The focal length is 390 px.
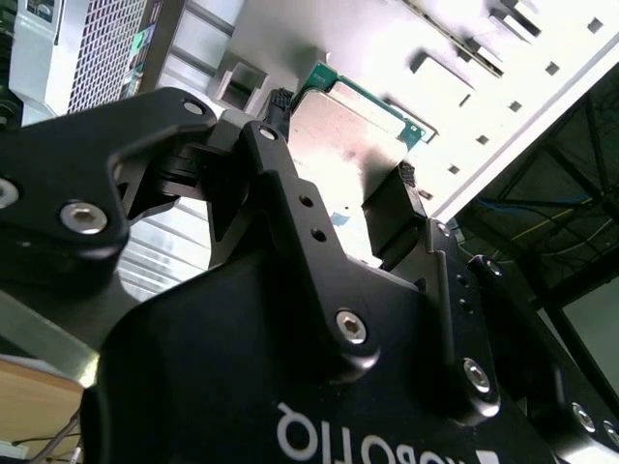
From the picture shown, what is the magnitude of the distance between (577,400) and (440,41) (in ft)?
0.970

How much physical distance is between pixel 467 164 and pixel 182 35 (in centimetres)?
29.3

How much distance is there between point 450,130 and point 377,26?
0.389 feet

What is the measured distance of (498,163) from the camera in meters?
0.387

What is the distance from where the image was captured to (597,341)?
1151mm

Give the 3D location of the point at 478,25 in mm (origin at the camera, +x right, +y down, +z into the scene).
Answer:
(136, -164, 303)

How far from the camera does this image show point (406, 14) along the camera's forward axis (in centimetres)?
29.9

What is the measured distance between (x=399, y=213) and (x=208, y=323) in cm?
9.5

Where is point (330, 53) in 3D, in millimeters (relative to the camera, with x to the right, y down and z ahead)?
(19, -148, 319)

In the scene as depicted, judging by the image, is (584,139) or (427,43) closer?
(427,43)

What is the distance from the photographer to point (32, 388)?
1.009 metres

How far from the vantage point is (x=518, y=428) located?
3.32 inches

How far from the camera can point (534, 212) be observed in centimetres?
129.7

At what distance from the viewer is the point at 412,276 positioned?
11.5cm

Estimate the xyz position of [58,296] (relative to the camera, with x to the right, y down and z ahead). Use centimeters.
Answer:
(-4.1, 1.1, 6.2)

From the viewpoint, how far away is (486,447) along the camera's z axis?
75 millimetres

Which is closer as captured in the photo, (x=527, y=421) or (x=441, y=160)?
(x=527, y=421)

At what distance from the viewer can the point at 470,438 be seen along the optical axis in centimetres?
7.5

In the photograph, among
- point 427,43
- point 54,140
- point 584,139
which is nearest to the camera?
point 54,140

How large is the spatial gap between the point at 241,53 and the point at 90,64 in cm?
13.7

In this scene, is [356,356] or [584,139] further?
[584,139]

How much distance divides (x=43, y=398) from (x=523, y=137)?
126.7 centimetres

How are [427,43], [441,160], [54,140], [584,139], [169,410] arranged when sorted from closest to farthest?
[169,410] < [54,140] < [427,43] < [441,160] < [584,139]
